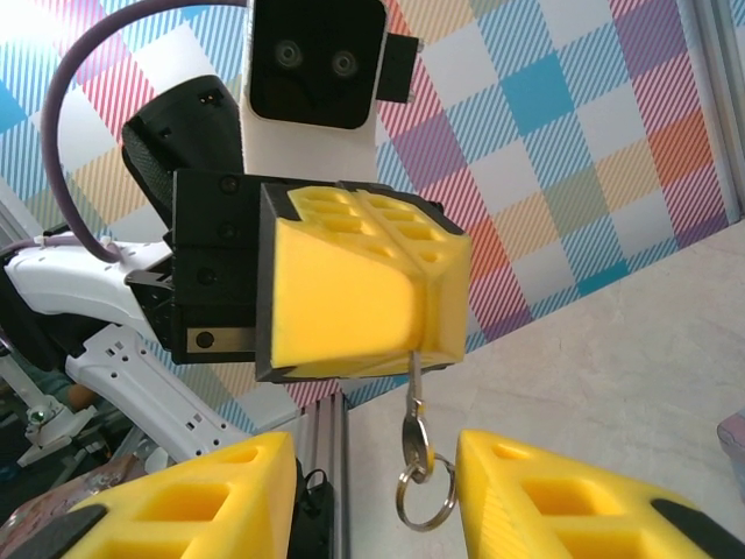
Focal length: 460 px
Which way and how far, on each of its three axes, should the hand travel to reach the key at (416, 434)? A rough figure will do. Answer: right 8 mm, up 4 mm, forward 1 mm
